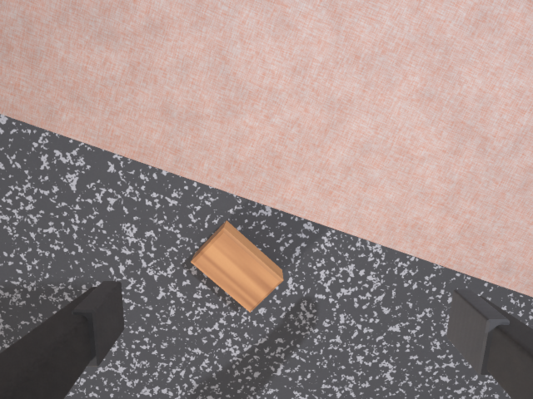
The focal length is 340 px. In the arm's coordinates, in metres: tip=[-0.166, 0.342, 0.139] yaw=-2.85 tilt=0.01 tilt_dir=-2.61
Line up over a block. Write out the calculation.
Block: pixel (237, 267)
Where the gripper would land: (277, 238)
Error right in the picture: about -0.018 m
Error up in the picture: about -0.009 m
Picture right, in the arm's axes = (cos(yaw), sin(yaw)) = (cos(-2.85), sin(-2.85)) = (-0.958, -0.287)
Picture up, in the arm's axes = (-sin(yaw), cos(yaw)) = (0.287, -0.958)
Move = error right * picture right + error up * picture up = -0.018 * (-0.958, -0.287) + (-0.009) * (0.287, -0.958) = (0.015, 0.014) m
New position = tip + move = (-0.166, 0.342) + (0.015, 0.014) = (-0.151, 0.356) m
Distance to move = sqrt(0.015^2 + 0.014^2) = 0.021 m
Lined up before the move (within 0.02 m)? 0.021 >= 0.02, so no
